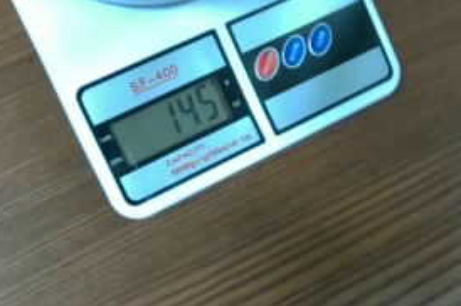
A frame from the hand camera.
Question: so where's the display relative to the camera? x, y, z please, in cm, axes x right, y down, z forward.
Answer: -1.0, -1.8, 24.1

